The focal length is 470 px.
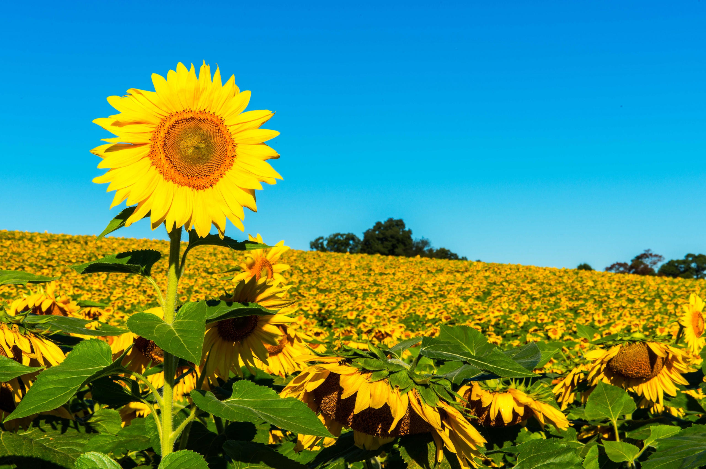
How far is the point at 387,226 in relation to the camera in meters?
54.3

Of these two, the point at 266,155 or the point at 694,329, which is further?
the point at 694,329

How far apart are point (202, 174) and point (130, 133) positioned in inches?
10.3

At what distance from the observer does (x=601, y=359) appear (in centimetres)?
238

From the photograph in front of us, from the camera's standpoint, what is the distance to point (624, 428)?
2502 mm

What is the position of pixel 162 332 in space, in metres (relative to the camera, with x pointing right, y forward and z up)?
(-0.53, 1.30, -0.27)

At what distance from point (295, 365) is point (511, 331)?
28.8 ft

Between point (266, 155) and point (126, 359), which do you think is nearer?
point (266, 155)

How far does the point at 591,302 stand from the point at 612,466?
45.6 ft

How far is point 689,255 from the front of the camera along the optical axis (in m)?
38.4

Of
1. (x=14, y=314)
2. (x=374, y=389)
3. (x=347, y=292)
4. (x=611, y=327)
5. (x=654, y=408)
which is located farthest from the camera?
(x=347, y=292)

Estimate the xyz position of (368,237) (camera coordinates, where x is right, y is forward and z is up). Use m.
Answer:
(1.76, 53.94, -0.30)

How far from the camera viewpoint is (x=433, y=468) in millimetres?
1332

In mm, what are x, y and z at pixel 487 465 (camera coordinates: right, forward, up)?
(591, 2053, -1015)

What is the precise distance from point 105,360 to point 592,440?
7.39ft

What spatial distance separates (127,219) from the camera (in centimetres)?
158

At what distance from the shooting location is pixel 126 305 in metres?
9.63

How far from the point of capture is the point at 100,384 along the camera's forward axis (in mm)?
1694

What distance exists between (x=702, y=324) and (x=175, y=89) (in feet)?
11.2

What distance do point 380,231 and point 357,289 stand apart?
3868 centimetres

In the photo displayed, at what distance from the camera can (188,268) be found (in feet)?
52.7

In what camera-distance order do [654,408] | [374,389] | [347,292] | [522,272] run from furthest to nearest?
[522,272] > [347,292] > [654,408] > [374,389]

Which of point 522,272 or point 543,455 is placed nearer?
point 543,455
